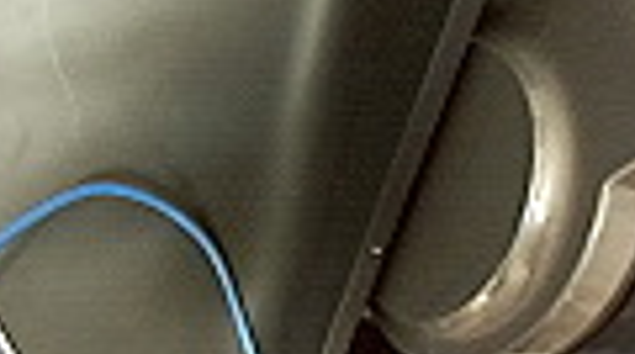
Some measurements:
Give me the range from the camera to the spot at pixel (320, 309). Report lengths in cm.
18.1

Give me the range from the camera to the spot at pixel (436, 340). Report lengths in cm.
15.3

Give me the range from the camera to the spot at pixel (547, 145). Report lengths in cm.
13.0

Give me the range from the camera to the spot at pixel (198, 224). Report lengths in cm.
18.2

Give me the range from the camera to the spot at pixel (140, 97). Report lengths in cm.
16.6

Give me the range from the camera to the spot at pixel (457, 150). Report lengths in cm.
15.9

